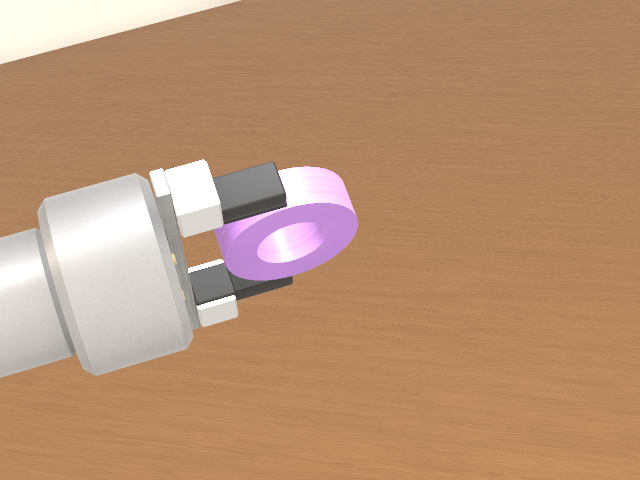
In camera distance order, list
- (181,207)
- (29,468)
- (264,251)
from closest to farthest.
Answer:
(181,207)
(264,251)
(29,468)

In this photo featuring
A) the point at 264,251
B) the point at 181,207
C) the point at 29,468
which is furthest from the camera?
the point at 29,468

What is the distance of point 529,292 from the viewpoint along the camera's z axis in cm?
244.1

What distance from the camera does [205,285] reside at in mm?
623

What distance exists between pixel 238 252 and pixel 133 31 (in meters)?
3.640

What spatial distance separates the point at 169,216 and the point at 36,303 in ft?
0.217

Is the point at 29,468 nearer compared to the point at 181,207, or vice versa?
the point at 181,207

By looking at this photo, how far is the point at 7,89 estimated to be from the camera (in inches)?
150.27

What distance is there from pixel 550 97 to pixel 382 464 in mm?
1428

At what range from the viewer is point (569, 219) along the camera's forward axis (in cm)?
266.7

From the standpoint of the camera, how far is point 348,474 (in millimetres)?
2043

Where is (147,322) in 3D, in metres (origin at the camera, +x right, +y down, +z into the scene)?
(-0.071, 0.034, 0.558)

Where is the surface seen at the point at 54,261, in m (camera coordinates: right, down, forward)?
(-0.108, 0.009, 0.550)

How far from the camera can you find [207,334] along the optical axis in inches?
97.11

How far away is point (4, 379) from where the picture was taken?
2.425m

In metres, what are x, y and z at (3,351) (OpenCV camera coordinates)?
(-0.131, 0.046, 0.560)

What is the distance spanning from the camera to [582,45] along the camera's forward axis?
3500 millimetres

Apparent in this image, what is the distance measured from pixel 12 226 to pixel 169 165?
1.315ft

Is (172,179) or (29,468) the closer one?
(172,179)

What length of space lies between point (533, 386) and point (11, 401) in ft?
2.948

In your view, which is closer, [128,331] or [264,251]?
[128,331]

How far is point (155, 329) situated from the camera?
56.2 centimetres

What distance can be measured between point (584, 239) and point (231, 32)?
1712 millimetres
